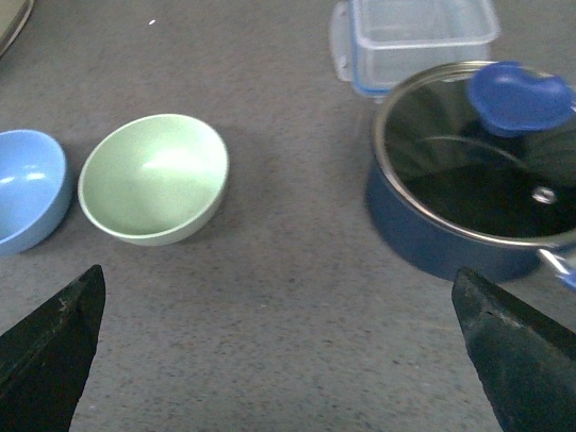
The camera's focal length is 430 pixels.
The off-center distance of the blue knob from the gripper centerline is 176 mm right.
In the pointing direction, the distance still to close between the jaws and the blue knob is 190 mm.
